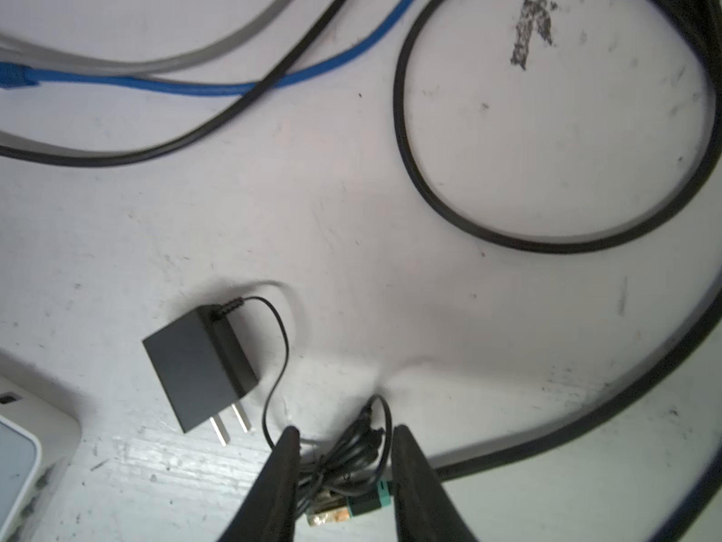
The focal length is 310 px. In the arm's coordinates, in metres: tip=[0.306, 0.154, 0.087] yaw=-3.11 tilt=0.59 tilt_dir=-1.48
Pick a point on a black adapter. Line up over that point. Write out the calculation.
Black adapter: pixel (196, 352)
Spot straight below the gripper: (348, 380)
Error right in the image ≈ -0.074 m
Error up in the image ≈ 0.018 m
Image right, in the arm's axes = (cos(yaw), sin(yaw)) = (cos(-3.11), sin(-3.11)) = (-1.000, -0.032)
Image up, in the arm's axes = (-sin(yaw), cos(yaw)) = (0.032, -1.000)
Move = error right × image right + error up × image up = -0.074 × (-1.000, -0.032) + 0.018 × (0.032, -1.000) = (0.075, -0.016) m
Goal = tip + move = (0.306, 0.154) + (0.075, -0.016) = (0.381, 0.138) m
Distance to move = √(0.075² + (-0.016)²) = 0.077 m
Lined up already (within 0.02 m)? 0.077 ≥ 0.02, so no
